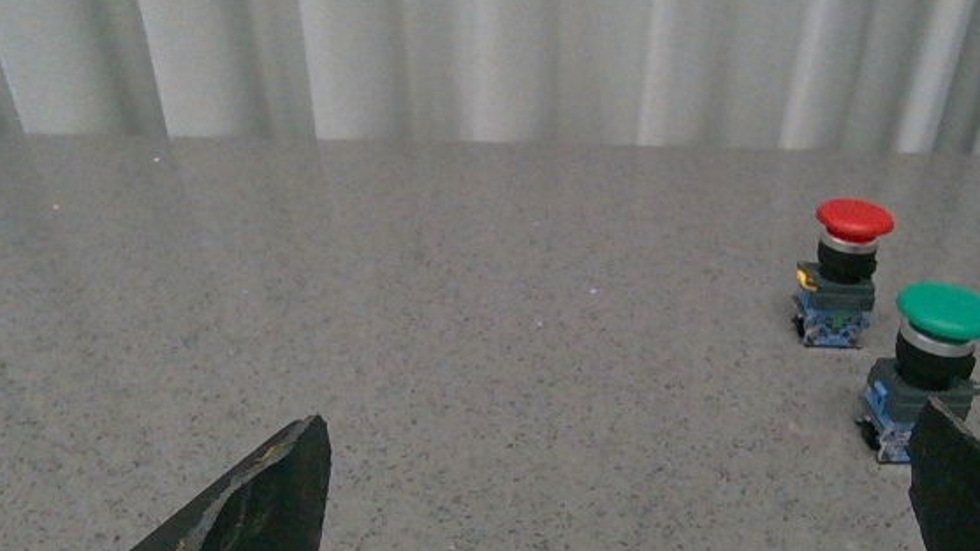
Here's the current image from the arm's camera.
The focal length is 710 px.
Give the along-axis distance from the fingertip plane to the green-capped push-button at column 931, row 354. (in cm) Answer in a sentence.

Along the tool axis, the green-capped push-button at column 931, row 354 sits beyond the tool tip by 15.4 cm.

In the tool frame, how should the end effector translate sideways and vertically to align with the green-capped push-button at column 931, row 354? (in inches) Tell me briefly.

It's 5.9 in to the right and 3.8 in down.

